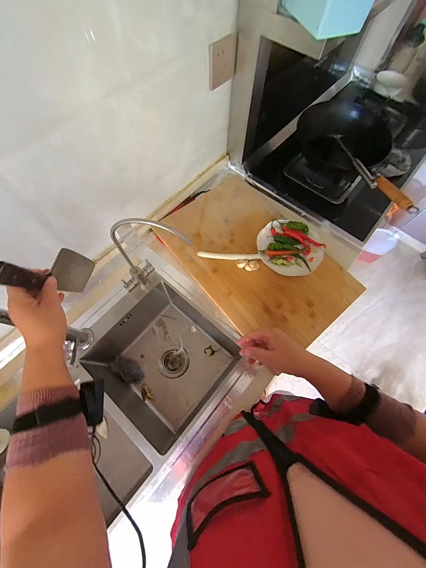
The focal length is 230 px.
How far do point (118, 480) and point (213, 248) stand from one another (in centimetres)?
75.7

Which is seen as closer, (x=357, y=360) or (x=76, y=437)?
(x=76, y=437)

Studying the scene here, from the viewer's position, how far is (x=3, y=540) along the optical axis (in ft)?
0.776

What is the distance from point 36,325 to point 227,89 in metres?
0.757

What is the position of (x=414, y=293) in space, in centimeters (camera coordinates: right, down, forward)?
(126.8, 5.7, 141.9)

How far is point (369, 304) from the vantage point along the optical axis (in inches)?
55.49

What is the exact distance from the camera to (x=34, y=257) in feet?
1.638

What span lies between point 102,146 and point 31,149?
0.131 m

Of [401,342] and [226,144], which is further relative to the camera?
[401,342]

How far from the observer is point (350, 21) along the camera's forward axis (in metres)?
0.432

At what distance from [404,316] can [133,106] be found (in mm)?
1729

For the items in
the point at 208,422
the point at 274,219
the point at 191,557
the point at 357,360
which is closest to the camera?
the point at 191,557

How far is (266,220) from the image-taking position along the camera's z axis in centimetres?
74.8

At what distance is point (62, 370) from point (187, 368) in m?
0.486

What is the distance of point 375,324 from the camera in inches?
54.54

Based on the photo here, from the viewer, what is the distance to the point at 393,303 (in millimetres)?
1407

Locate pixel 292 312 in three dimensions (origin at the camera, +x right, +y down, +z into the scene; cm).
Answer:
(22.9, 8.2, 64.8)

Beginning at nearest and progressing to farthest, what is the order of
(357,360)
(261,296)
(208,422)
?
1. (208,422)
2. (261,296)
3. (357,360)

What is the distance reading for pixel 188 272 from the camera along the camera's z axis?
0.701m

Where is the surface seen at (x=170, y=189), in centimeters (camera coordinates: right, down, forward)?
(-13.9, -30.5, 72.9)

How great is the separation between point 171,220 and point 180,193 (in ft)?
0.329

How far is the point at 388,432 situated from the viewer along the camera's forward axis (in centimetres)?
31.9

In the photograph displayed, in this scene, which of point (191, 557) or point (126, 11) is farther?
point (126, 11)
